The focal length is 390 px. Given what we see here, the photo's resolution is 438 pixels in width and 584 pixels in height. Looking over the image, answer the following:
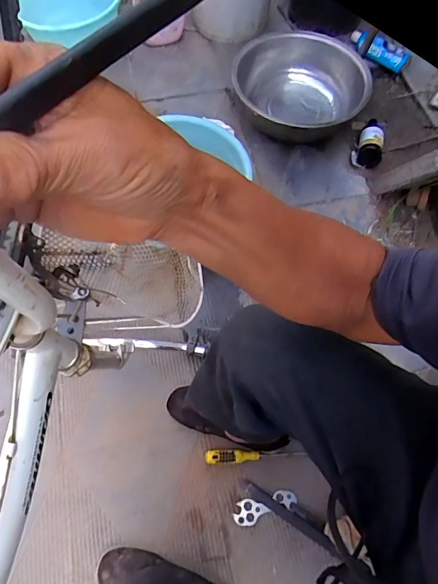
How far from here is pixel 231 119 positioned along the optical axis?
1126 millimetres

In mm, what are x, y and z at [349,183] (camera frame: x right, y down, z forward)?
(352, -292, 1051)

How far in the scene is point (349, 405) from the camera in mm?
400

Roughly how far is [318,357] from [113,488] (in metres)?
0.61

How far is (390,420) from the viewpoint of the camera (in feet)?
1.34

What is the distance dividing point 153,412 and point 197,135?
0.70 metres

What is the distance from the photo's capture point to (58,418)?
82.3cm

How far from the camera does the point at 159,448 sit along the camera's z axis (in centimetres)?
82.2

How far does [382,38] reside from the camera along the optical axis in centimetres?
106.9

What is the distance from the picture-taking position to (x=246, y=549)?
73.7 centimetres

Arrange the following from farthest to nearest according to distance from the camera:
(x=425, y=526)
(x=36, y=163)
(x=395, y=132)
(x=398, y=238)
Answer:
(x=395, y=132) > (x=398, y=238) > (x=425, y=526) > (x=36, y=163)

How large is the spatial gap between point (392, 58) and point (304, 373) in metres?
1.12

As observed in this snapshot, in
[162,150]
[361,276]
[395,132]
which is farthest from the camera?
[395,132]

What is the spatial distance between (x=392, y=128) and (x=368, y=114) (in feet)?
0.27

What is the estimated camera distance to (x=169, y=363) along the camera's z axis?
0.86 m

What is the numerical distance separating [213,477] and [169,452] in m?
0.10

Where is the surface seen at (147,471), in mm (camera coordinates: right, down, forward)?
(-148, 371, 810)

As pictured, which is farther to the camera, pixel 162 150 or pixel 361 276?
pixel 361 276

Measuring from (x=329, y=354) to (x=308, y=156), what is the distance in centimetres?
87.2

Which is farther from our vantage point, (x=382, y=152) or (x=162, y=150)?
(x=382, y=152)

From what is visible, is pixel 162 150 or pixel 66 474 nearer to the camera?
pixel 162 150

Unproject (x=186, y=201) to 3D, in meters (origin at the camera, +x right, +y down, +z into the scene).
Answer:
(-0.017, -0.045, 0.196)

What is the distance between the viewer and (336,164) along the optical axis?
3.580 feet
